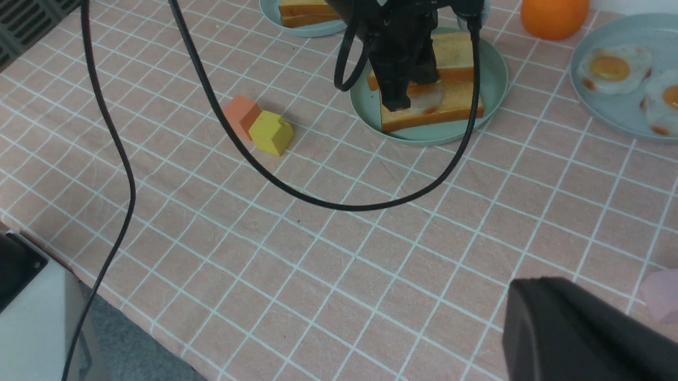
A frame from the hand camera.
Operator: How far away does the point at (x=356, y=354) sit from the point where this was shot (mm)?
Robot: 440 millimeters
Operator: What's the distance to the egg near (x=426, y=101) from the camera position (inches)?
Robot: 21.6 inches
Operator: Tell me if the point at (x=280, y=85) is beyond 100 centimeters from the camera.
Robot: no
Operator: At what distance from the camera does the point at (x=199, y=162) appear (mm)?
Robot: 592 millimeters
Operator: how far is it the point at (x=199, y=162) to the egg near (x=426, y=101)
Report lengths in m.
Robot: 0.284 meters
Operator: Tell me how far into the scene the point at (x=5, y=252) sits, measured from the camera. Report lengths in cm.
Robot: 50.3 centimeters
